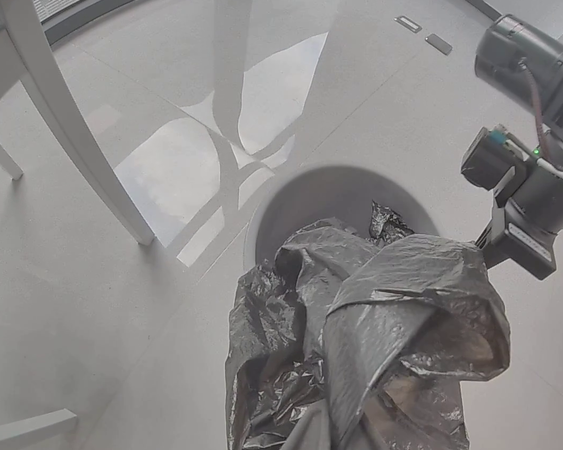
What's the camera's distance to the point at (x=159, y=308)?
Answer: That's 43.3 cm.
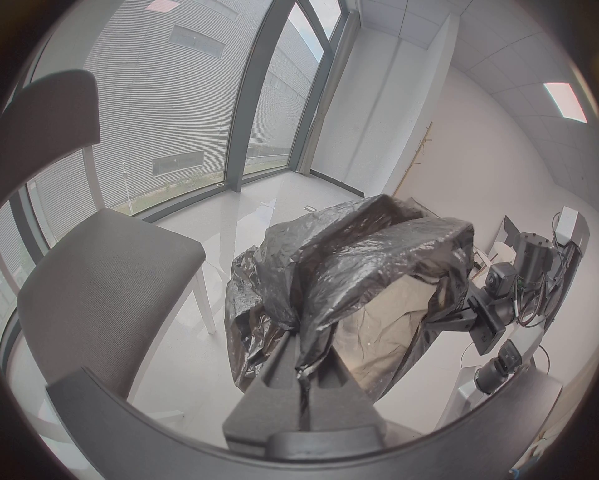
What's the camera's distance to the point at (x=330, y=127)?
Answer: That's 234.3 cm.
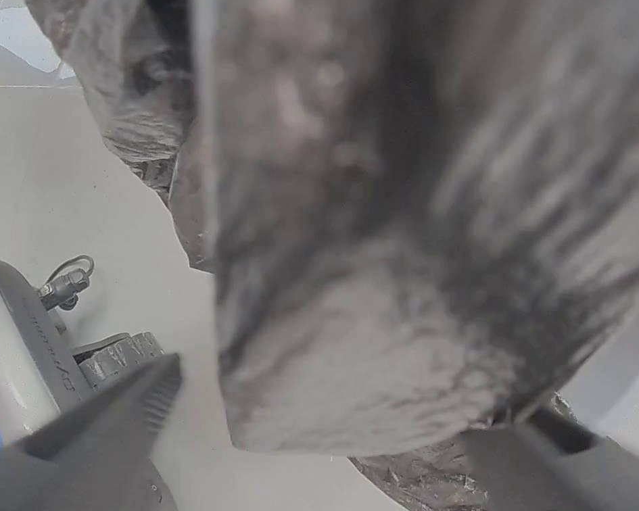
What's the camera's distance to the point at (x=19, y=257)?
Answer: That's 44.5 cm.
